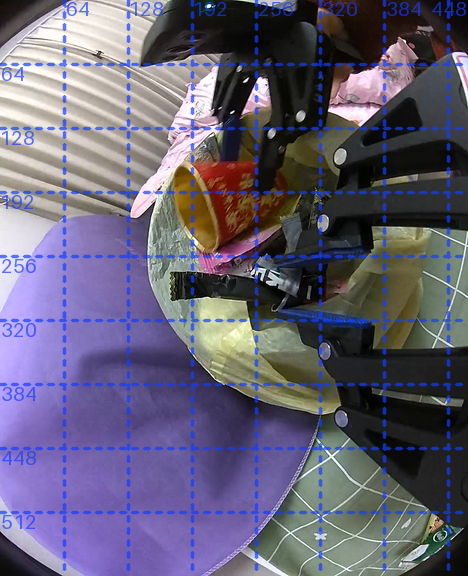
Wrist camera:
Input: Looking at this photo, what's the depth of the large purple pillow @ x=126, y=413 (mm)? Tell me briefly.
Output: Roughly 148 mm.
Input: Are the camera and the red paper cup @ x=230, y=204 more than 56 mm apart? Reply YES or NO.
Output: YES.
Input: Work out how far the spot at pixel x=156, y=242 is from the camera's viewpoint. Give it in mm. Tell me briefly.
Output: 176 mm, roughly.
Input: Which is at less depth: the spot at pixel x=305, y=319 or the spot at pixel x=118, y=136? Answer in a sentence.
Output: The nearer one is the spot at pixel x=305, y=319.
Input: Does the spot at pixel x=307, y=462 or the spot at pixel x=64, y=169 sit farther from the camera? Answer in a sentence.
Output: The spot at pixel x=64, y=169, it's more distant.
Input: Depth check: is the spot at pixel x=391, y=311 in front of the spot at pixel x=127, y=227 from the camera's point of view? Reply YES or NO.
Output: YES.
